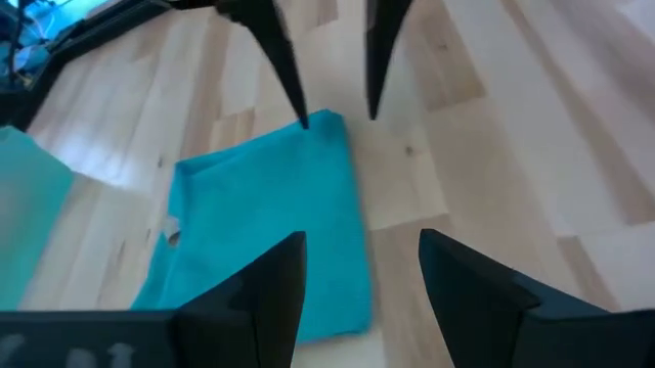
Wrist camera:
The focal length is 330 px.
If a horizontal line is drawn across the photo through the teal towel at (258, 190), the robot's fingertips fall below it.
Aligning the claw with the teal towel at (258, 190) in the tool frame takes 6.3 cm left and 2.9 cm down.
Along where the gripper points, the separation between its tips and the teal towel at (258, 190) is 13.0 cm.
